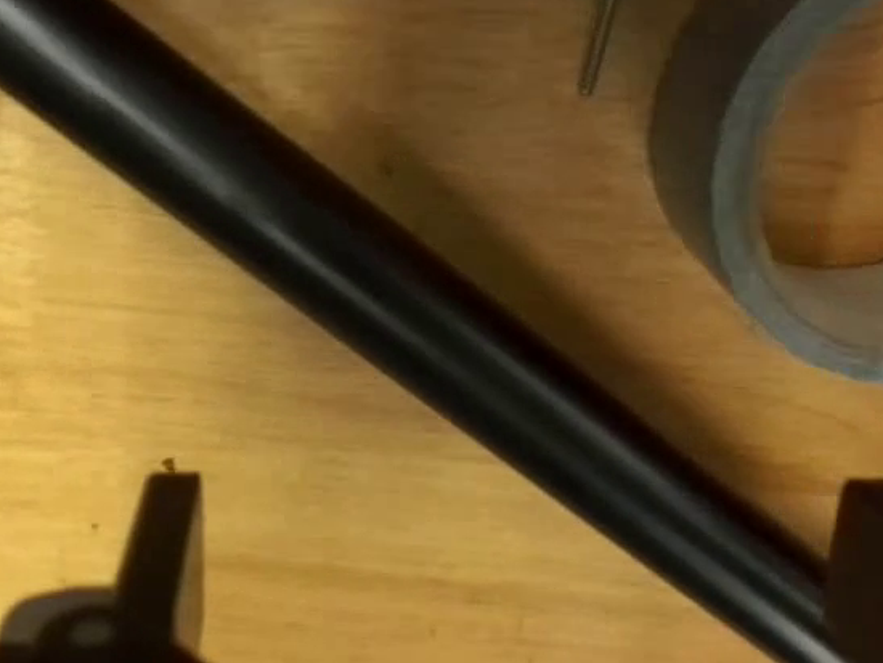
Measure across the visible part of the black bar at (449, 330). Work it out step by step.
Real span ≈ 2.6 cm
Endpoints: (408, 387), (479, 291)
Span in the image = √((479 - 408)² + (387 - 291)²) = 119 px
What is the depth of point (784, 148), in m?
0.27
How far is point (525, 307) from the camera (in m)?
0.29
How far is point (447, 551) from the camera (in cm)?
31.6
